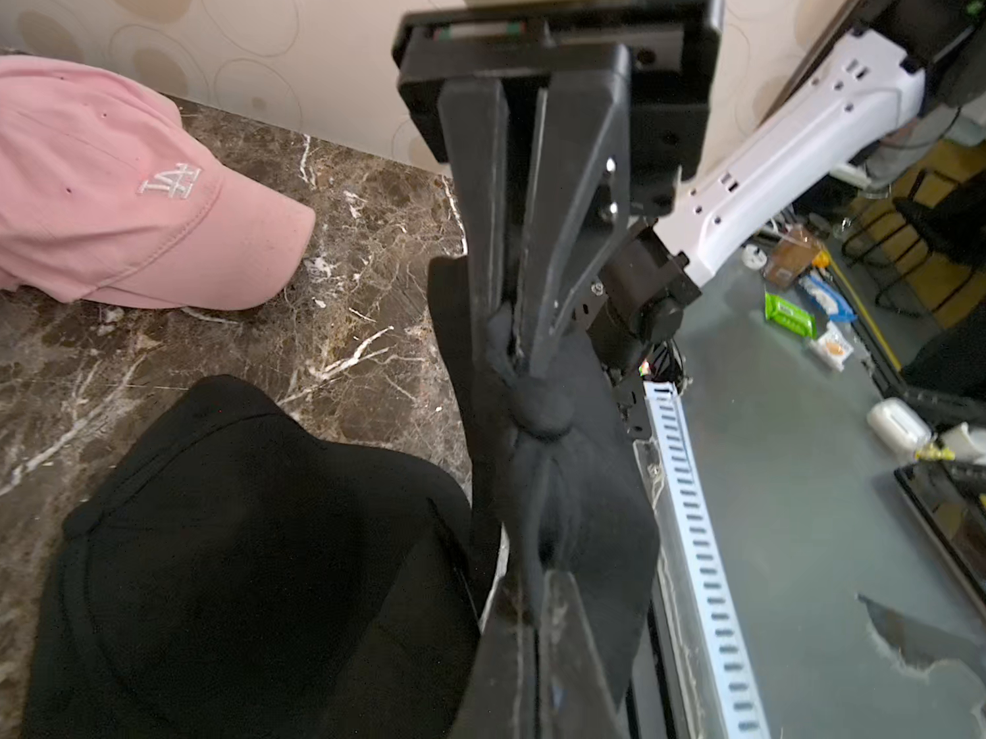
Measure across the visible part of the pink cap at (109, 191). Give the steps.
Physical size ≈ 18.0 cm
Opposite edges: (107, 302), (112, 73)
Size in pixels = √((112 − 107)² + (302 − 73)²) = 229 px
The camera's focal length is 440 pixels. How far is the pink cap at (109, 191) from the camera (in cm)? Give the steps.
Depth = focal length × physical size ÷ size in pixels = 440 × 18.0 ÷ 229 = 34.6 cm
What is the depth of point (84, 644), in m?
0.183
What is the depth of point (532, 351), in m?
0.120
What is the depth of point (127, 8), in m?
0.511
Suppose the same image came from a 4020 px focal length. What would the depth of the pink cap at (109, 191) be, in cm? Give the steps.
Depth = focal length × physical size ÷ size in pixels = 4020 × 18.0 ÷ 229 = 316.0 cm
